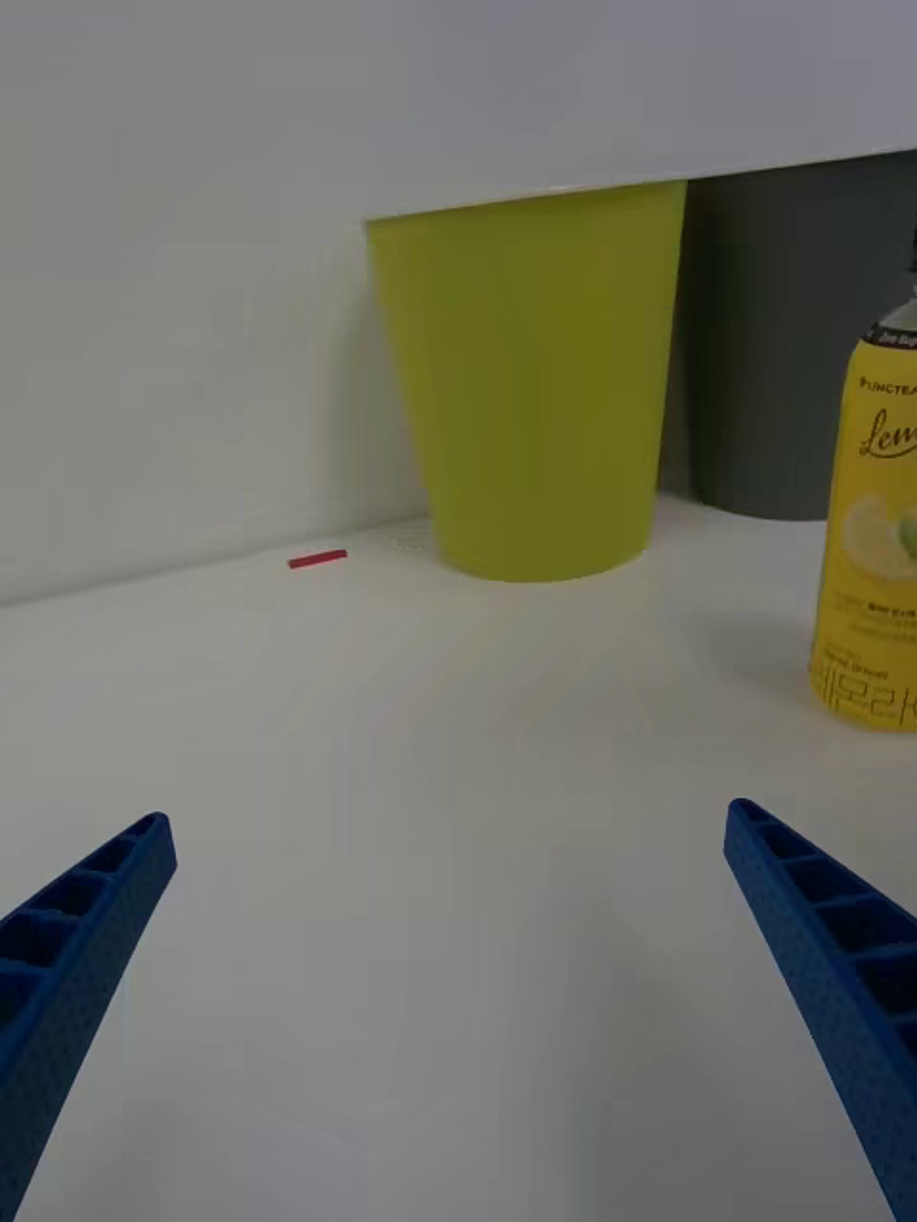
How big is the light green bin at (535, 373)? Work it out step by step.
Real size ≈ 22.6 cm
Edges: (524, 198), (573, 577)
Size in pixels = sqrt((573 - 524)^2 + (577 - 198)^2) = 382 px
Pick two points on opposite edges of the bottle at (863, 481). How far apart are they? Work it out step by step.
Real size ≈ 16.2 cm
Edges: (863, 338), (863, 724)
Size in pixels = 724 - 338 = 386 px
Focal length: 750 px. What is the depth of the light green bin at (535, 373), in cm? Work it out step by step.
Distance = focal length * real size / size in pixels = 750 * 22.6 / 382 = 44.4 cm
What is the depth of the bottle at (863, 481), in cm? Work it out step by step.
Distance = focal length * real size / size in pixels = 750 * 16.2 / 386 = 31.5 cm
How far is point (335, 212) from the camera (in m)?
0.51
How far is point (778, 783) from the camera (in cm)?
30.6
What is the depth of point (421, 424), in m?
0.48
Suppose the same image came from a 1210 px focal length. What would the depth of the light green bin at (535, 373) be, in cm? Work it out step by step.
Distance = focal length * real size / size in pixels = 1210 * 22.6 / 382 = 71.6 cm
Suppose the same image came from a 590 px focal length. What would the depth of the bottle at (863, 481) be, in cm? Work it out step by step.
Distance = focal length * real size / size in pixels = 590 * 16.2 / 386 = 24.8 cm
